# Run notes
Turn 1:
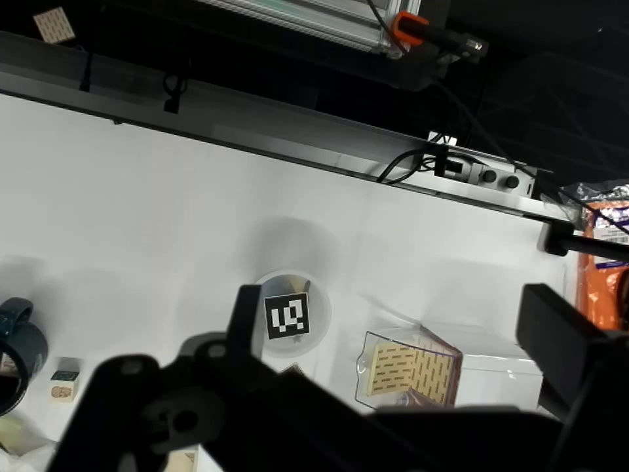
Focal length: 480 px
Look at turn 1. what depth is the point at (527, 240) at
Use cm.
77.5 cm
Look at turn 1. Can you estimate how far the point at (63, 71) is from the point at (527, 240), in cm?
73.7 cm
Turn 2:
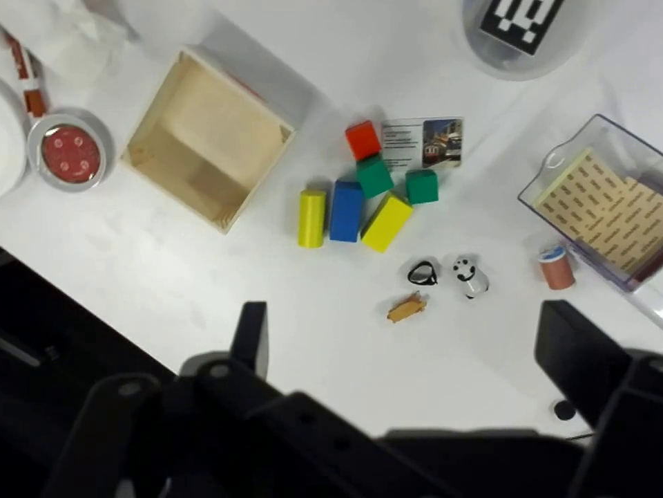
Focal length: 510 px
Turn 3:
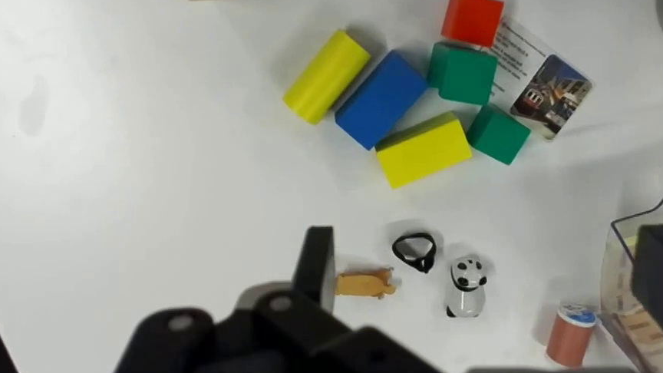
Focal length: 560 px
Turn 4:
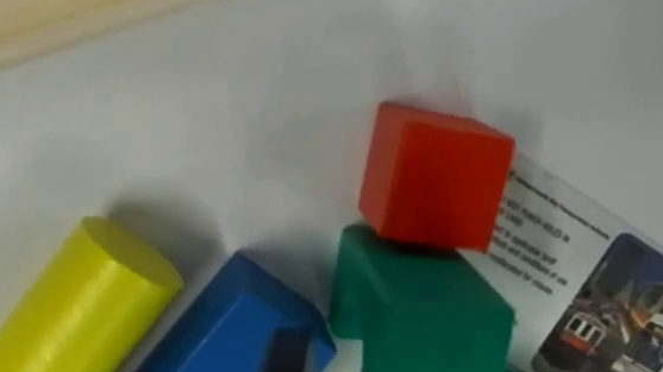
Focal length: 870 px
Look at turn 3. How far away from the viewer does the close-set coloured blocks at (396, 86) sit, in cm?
35.6 cm
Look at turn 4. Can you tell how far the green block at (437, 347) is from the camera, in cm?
18.5 cm
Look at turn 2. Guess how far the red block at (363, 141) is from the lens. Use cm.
51.6 cm
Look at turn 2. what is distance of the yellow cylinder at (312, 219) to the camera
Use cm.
54.4 cm
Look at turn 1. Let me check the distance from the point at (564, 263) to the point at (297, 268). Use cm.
44.6 cm
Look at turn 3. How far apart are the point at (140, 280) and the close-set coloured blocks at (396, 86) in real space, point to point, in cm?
23.9 cm
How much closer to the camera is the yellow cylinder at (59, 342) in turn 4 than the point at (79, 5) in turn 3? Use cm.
16.8 cm
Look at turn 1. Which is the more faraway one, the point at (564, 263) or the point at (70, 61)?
the point at (564, 263)
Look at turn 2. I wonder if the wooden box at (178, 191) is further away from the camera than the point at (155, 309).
no
